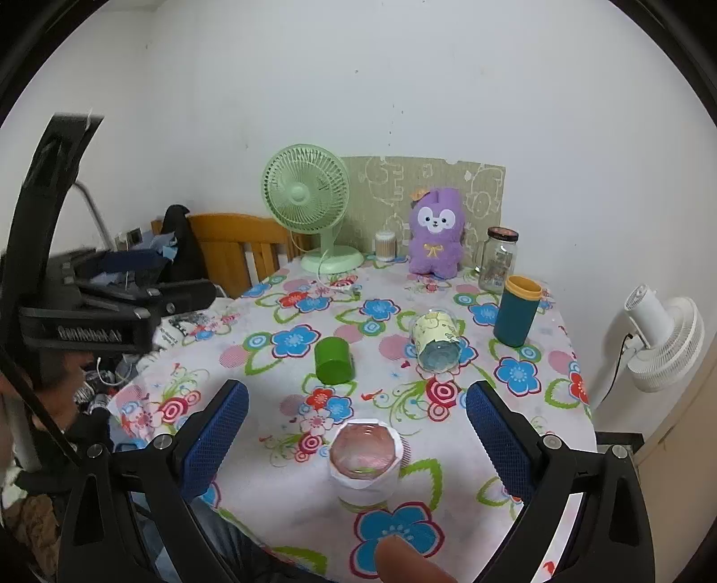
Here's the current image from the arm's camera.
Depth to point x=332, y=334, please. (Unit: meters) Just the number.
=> 0.474
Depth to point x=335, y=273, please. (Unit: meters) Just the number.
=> 0.700
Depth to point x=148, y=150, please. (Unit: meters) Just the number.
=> 0.946
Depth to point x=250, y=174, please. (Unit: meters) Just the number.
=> 0.824
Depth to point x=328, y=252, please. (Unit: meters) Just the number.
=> 0.732
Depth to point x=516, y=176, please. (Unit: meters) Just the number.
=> 0.550
